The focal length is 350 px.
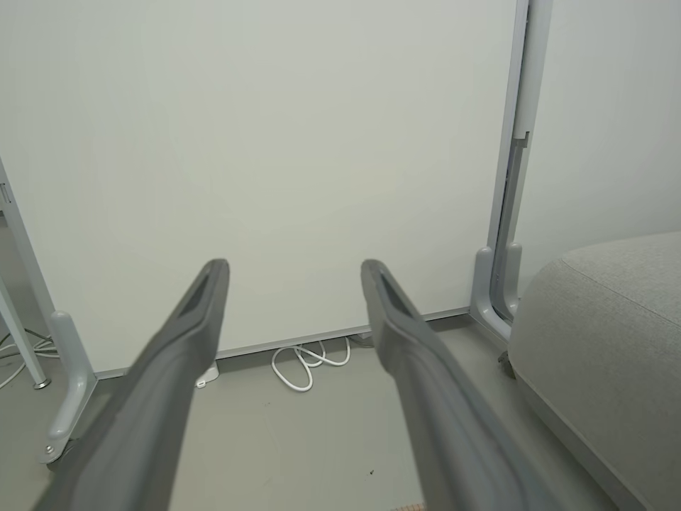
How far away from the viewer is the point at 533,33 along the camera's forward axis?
2.278ft

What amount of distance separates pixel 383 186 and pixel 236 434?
0.588 m

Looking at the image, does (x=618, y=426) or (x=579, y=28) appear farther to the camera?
(x=579, y=28)

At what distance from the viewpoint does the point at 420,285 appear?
868mm

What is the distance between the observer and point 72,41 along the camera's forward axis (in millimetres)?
491

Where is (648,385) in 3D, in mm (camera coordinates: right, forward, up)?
(363, 433, -154)

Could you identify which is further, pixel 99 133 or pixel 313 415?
pixel 313 415

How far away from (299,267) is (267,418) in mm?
324

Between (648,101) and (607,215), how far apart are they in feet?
0.901

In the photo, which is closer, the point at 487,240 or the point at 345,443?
the point at 345,443

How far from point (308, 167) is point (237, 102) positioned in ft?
0.583

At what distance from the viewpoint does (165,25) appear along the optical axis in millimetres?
519

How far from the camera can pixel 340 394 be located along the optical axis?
77.7 cm

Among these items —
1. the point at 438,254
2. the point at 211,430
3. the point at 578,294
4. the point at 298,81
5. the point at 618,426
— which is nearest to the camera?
the point at 618,426

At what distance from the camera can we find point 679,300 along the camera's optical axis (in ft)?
1.461

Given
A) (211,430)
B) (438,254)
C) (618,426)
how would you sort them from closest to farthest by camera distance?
(618,426) < (211,430) < (438,254)

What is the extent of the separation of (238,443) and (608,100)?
1.066 m

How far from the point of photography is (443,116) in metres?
0.709

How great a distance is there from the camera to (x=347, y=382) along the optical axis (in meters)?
0.808

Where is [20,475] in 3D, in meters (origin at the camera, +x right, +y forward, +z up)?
(-0.602, 0.585, -0.421)

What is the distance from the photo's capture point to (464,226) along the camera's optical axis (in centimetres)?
83.2

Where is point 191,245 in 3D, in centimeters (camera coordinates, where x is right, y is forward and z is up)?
(-30.1, 67.5, 1.9)

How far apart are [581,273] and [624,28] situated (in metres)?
0.573
